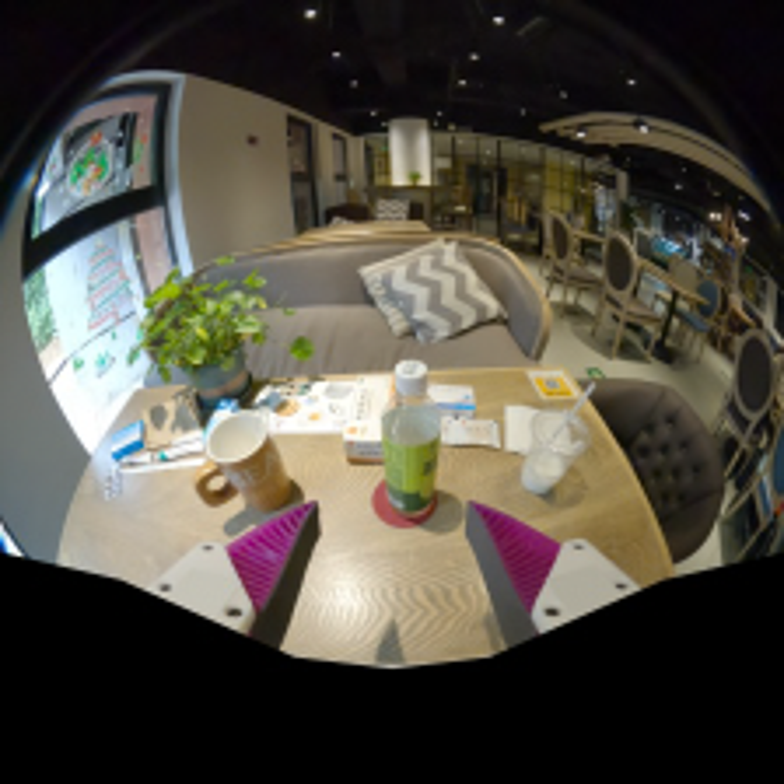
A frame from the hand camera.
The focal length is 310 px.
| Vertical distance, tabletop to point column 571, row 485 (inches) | 0.0 |
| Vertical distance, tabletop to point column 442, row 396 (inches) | 0.9 |
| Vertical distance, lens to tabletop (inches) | 14.7 |
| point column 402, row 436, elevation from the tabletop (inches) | 6.1 |
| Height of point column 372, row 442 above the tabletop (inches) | 1.9 |
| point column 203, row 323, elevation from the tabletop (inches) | 7.8 |
